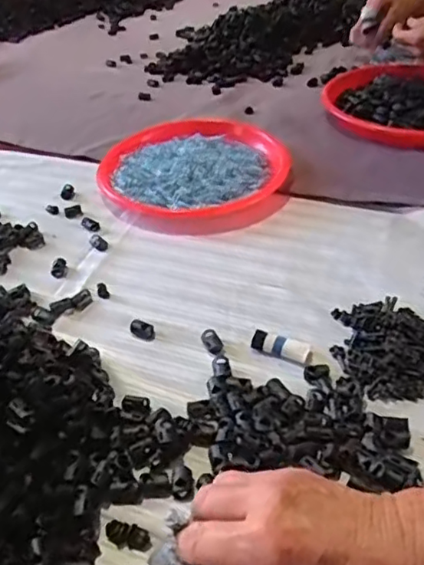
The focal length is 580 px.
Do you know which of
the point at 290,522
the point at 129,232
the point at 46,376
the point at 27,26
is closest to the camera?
the point at 290,522

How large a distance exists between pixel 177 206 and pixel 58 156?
0.233 metres

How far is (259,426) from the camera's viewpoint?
0.423 meters

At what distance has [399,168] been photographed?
66.0 cm

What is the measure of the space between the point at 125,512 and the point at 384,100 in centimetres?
58.7

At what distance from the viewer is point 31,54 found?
1.036 meters

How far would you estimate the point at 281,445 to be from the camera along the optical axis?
0.412 m

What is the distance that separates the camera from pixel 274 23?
983mm

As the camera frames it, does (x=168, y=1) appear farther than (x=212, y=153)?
Yes

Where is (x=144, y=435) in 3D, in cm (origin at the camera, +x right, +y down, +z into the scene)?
(-4.8, 10.9, 42.2)

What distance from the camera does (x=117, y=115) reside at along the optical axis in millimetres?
881

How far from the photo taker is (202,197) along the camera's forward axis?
2.137 feet

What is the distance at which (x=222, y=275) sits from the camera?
569 mm

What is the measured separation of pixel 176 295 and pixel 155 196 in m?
0.151

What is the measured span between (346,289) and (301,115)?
347 millimetres

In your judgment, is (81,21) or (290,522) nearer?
(290,522)

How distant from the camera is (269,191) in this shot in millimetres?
659

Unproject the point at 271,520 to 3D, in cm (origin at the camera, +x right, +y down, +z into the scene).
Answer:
(3.0, 11.9, 29.9)

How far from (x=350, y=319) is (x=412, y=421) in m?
0.106

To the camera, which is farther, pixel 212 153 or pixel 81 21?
pixel 81 21

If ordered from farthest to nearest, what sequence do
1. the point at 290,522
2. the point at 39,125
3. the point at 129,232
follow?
the point at 39,125, the point at 129,232, the point at 290,522

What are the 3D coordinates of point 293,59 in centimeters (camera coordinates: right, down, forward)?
(13.3, -36.5, 94.0)

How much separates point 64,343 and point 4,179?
33.3 cm
